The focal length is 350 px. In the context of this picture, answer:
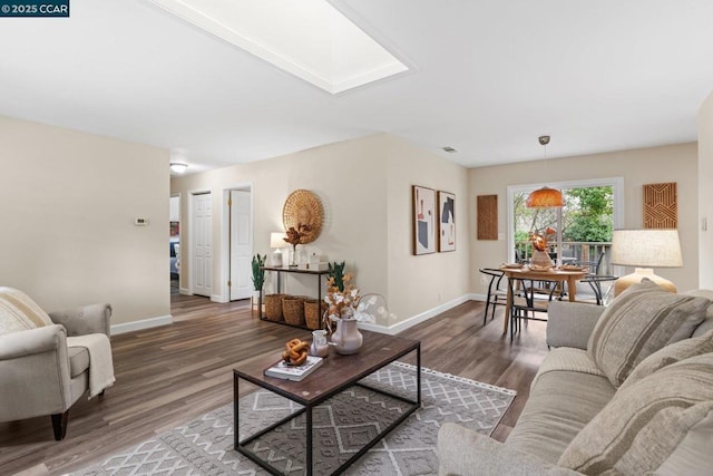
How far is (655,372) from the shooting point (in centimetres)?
102

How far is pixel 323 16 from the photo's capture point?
2.81 meters

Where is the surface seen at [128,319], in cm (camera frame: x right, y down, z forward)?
(-284, 101, 436)

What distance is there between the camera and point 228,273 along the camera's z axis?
6.22 m

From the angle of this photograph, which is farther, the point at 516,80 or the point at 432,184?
the point at 432,184

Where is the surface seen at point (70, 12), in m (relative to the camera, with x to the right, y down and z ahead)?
(-1.60, -1.26, 1.96)

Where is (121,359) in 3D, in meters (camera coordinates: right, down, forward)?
(-2.25, 1.17, 3.37)

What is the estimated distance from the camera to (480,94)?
3068mm

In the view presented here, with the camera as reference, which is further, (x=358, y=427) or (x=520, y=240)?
(x=520, y=240)

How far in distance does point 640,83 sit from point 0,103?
556 cm

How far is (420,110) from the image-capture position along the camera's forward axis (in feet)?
11.4

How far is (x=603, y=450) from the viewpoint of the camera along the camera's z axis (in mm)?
800

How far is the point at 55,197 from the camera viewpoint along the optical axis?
381 cm

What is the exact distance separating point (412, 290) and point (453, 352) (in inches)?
46.6

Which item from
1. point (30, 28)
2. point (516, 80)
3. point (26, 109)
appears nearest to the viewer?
point (30, 28)

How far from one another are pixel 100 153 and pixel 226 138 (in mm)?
1456

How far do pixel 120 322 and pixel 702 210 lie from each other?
616cm

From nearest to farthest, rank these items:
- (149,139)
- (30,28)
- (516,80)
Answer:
(30,28), (516,80), (149,139)

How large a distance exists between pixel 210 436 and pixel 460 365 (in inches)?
84.4

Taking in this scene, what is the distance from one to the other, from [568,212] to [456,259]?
1890mm

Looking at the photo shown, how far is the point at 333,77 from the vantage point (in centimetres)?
297

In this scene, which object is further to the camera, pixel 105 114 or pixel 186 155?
pixel 186 155

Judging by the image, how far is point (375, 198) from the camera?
4.21 metres
